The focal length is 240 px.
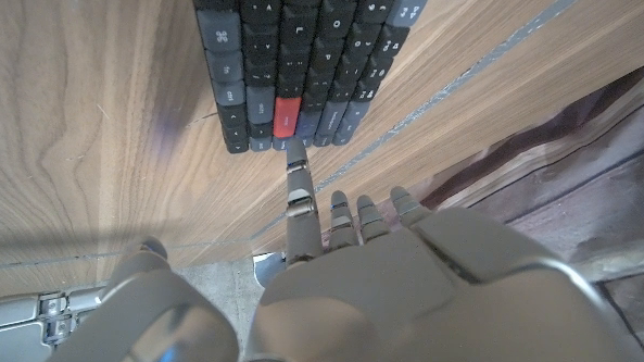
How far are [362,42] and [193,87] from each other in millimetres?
110

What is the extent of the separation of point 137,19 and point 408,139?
28.9 cm

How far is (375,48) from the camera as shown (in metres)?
0.148

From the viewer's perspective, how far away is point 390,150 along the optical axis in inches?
13.27

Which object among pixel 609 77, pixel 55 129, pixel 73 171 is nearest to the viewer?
pixel 55 129

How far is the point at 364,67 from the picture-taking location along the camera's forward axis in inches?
6.37

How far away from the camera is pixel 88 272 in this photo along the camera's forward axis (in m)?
0.461

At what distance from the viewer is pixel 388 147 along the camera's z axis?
0.325 meters

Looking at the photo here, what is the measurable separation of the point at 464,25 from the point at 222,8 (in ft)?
0.539

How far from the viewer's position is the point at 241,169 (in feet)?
0.894

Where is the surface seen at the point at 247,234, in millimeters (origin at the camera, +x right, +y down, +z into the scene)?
(-165, 109, 532)

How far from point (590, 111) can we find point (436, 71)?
0.324 m

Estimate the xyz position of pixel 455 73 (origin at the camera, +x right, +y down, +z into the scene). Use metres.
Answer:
(0.121, -0.089, 0.225)

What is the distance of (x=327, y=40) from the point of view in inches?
5.27

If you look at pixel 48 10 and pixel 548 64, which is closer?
pixel 48 10

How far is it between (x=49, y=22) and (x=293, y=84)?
11.3 centimetres

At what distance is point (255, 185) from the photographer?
319 millimetres

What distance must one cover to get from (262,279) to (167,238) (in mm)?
451

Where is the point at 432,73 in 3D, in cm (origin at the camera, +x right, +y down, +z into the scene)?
(9.7, -8.6, 21.6)

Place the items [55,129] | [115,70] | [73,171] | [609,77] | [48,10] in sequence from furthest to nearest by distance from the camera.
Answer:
[609,77]
[73,171]
[55,129]
[115,70]
[48,10]

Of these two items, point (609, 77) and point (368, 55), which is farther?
point (609, 77)

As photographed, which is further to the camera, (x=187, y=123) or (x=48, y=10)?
(x=187, y=123)

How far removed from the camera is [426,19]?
165 millimetres
